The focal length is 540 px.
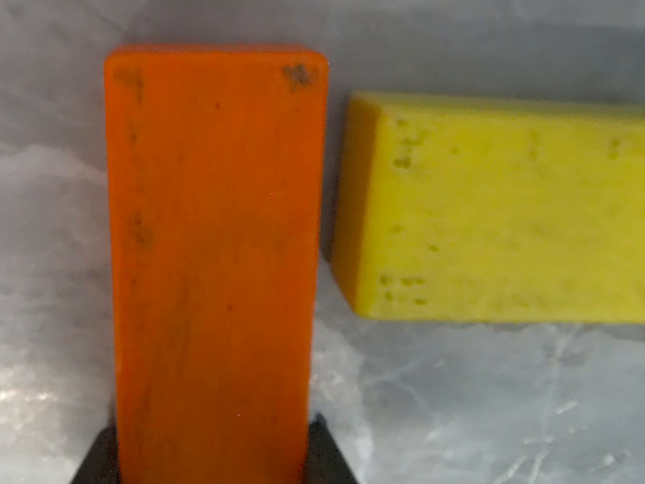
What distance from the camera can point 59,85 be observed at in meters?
0.073

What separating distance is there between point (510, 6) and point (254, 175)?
4.9 cm

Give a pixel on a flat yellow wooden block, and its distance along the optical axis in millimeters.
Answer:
(631, 220), 89 millimeters

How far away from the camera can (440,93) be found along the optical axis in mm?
90

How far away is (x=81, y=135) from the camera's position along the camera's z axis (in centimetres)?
7.7

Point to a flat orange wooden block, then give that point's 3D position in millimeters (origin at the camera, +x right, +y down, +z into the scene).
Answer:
[212, 302], at (-16, 8, 78)

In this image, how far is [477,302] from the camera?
0.088 meters

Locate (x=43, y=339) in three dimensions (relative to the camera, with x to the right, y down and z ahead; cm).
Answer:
(-4.7, 1.5, 8.7)

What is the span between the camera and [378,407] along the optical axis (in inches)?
4.30

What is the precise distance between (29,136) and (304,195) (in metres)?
0.042

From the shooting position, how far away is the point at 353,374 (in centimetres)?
10.5

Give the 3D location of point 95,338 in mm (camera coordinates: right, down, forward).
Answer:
(-39, 15, 90)

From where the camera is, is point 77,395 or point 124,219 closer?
point 124,219

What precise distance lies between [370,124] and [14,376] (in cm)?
7.0

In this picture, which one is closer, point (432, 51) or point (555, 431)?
point (432, 51)

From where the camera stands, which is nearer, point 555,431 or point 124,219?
point 124,219

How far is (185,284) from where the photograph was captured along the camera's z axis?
76 mm

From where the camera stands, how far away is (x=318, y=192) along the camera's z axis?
0.250 feet
